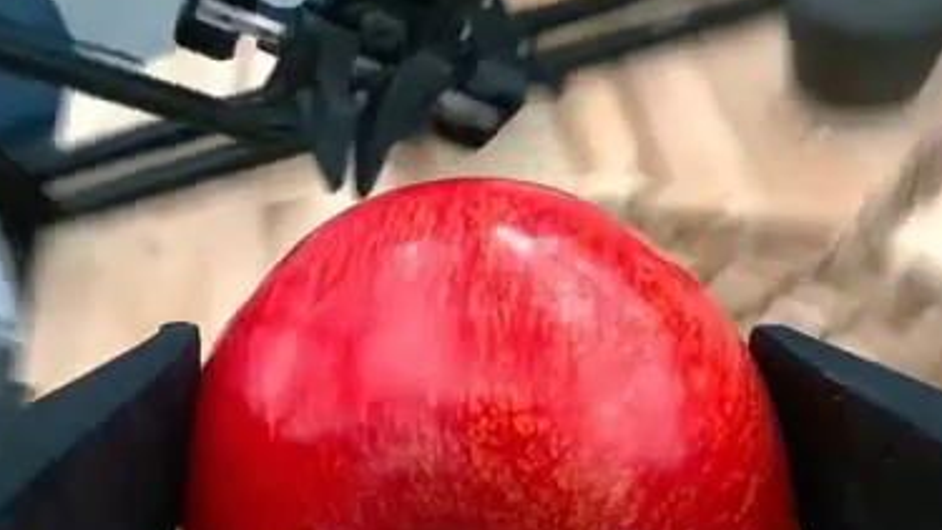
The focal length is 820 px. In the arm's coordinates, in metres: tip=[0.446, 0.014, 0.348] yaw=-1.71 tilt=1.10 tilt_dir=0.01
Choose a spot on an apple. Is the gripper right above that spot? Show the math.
Apple: at (493, 486)
Spot straight below the gripper: (488, 353)
Error right in the picture ≈ 0.003 m
Error up in the picture ≈ -0.027 m
Picture right, in the arm's axes = (cos(yaw), sin(yaw)) = (cos(-1.71), sin(-1.71)) = (-0.139, -0.990)
Picture up, in the arm's axes = (-sin(yaw), cos(yaw)) = (0.990, -0.139)
Move = error right × picture right + error up × picture up = 0.003 × (-0.139, -0.990) + (-0.027) × (0.990, -0.139) = (-0.027, 0.001) m
New position = tip + move = (0.446, 0.014) + (-0.027, 0.001) = (0.419, 0.015) m
Distance to move = √((-0.027)² + 0.001²) = 0.027 m
Lined up (within 0.02 m)? 0.027 ≥ 0.02, so no
